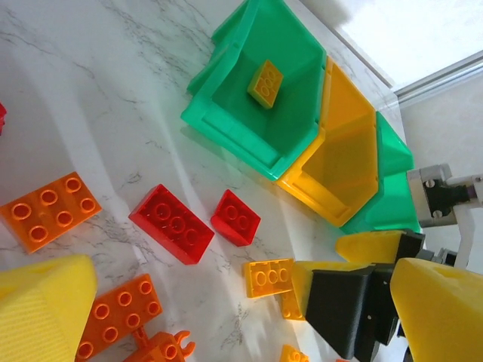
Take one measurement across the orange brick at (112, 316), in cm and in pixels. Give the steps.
Actual size ≈ 3.2 cm
Edge pixels: (99, 296), (124, 336)
Apparent size = √((124 - 99)² + (336 - 296)²) = 47 px
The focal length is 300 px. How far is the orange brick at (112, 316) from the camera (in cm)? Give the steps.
Depth = focal length · actual size / apparent size = 300 · 3.2 / 47 = 20.4 cm
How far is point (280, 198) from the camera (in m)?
0.36
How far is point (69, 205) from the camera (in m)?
0.19
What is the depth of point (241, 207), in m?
0.28
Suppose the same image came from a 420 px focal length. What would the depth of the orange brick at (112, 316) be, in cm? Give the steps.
Depth = focal length · actual size / apparent size = 420 · 3.2 / 47 = 28.6 cm
